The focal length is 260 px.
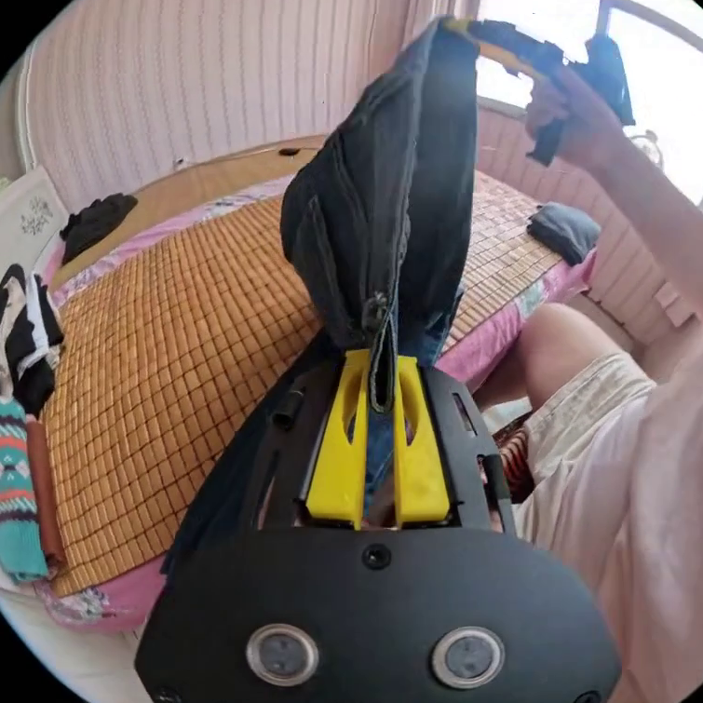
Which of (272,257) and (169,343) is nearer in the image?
(169,343)

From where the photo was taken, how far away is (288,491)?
6.6cm

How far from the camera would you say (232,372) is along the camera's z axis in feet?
1.48

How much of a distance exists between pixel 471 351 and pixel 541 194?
1823 millimetres

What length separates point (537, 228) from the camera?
736mm

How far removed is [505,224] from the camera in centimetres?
80.0

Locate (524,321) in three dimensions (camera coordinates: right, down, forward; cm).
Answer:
(42.6, -7.5, 55.7)

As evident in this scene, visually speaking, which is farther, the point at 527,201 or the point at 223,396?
the point at 527,201

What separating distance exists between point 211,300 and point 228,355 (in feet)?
0.58

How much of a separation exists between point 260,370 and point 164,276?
18.91 inches

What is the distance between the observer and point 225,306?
54.7 cm

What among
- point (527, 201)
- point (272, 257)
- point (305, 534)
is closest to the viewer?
point (305, 534)

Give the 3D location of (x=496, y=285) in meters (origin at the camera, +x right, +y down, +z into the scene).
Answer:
(0.366, -0.171, 0.590)

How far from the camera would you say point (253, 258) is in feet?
2.15

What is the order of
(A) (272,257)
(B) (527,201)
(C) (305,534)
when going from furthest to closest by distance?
(B) (527,201), (A) (272,257), (C) (305,534)

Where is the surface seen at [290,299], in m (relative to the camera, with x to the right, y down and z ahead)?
(-0.132, -0.111, 0.558)

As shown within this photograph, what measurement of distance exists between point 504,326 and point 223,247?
78.9cm

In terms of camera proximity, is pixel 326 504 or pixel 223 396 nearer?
pixel 326 504

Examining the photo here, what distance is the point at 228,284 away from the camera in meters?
0.59

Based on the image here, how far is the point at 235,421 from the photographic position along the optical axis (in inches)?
15.69

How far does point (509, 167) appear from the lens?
1440 millimetres

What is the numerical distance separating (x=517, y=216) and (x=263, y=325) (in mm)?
1047

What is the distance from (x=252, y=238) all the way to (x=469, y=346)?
0.66 meters
